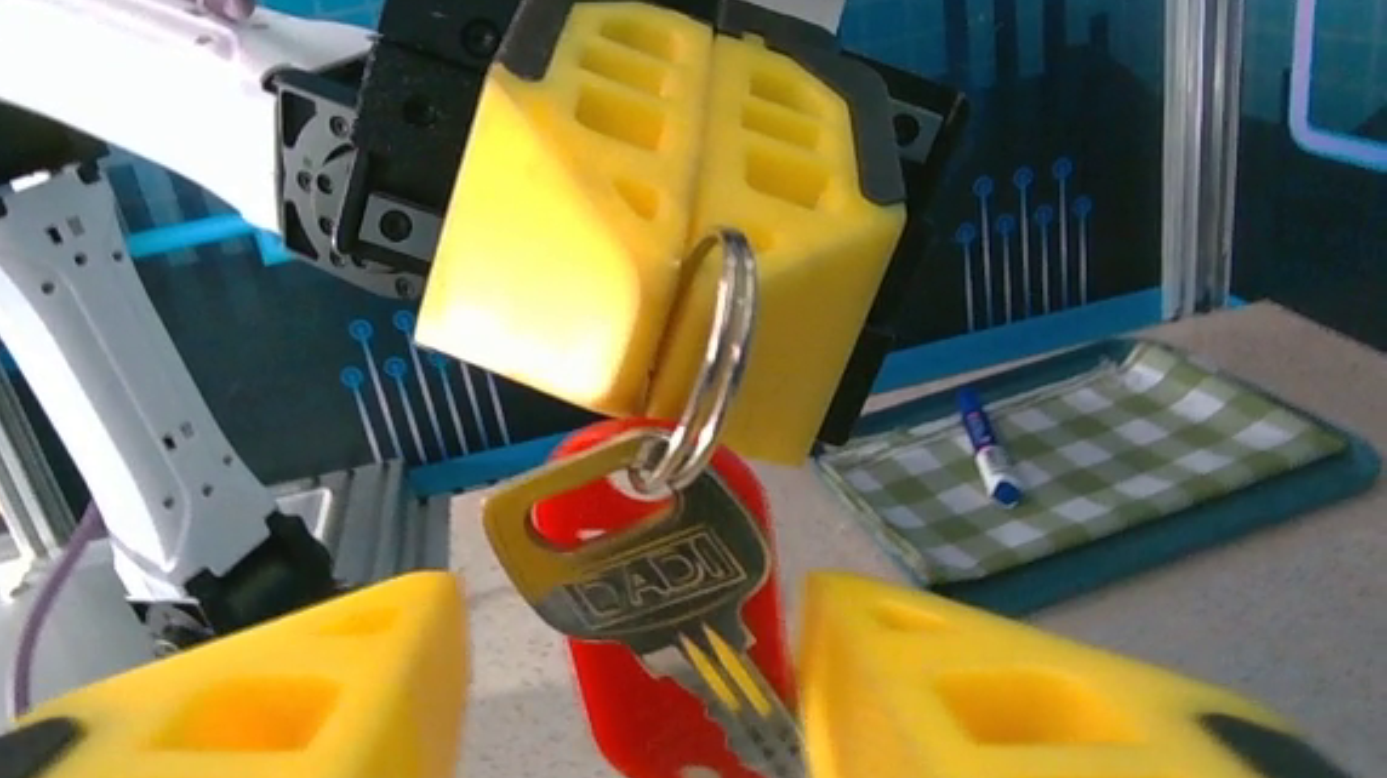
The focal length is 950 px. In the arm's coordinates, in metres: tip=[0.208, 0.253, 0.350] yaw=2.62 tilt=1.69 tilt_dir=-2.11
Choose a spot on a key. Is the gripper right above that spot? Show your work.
Key: at (634, 580)
Going straight down, the gripper lands at: (628, 619)
Gap right in the picture ≈ 0.000 m
Gap up in the picture ≈ 0.007 m
Picture right, in the arm's axes = (cos(yaw), sin(yaw)) = (cos(2.62), sin(2.62)) = (-0.867, 0.498)
Picture up, in the arm's axes = (-sin(yaw), cos(yaw)) = (-0.498, -0.867)
Move = gap right × picture right + gap up × picture up = 0.000 × (-0.867, 0.498) + 0.007 × (-0.498, -0.867) = (-0.003, -0.006) m
Goal = tip + move = (0.208, 0.253) + (-0.003, -0.006) = (0.205, 0.247) m
Distance to move = √((-0.003)² + (-0.006)²) = 0.007 m
Lined up (within 0.02 m)? 0.007 < 0.02, so yes
